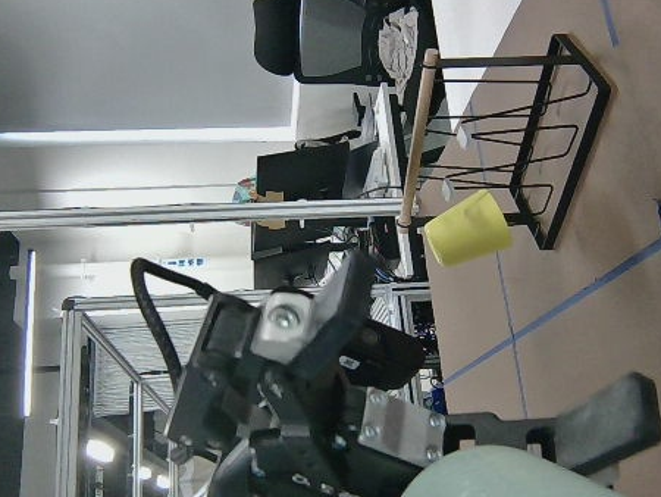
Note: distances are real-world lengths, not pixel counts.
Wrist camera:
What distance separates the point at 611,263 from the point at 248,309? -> 522 millimeters
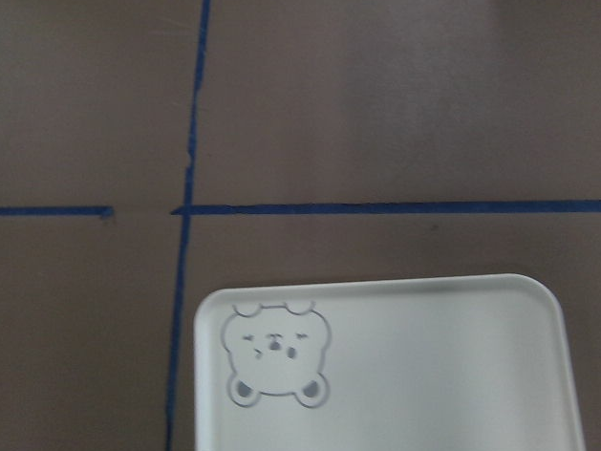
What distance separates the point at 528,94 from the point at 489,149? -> 60 millimeters
